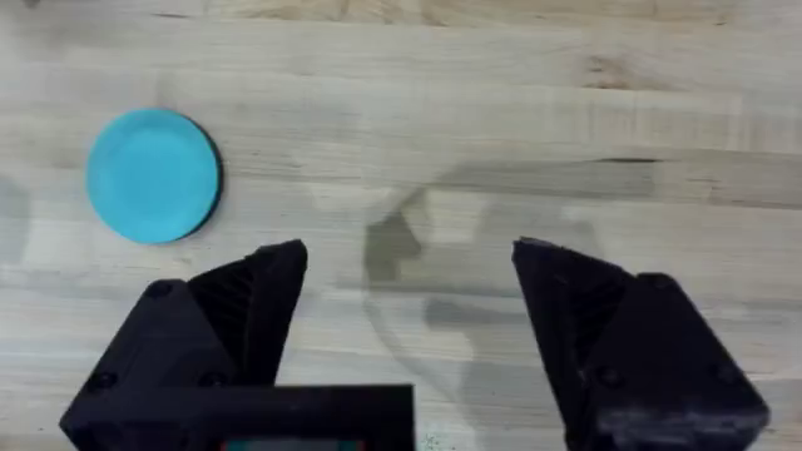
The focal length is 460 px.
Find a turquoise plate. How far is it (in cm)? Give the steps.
Location: (154, 173)
Edges: (85, 176), (222, 176)
Span in the image = 222 − 85 = 137 px
Actual span ≈ 12.0 cm
Distance = focal length × actual span ÷ span in the image = 460 × 12.0 ÷ 137 = 40.3 cm
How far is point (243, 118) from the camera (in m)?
0.392
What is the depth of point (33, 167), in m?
0.403
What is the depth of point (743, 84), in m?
0.370
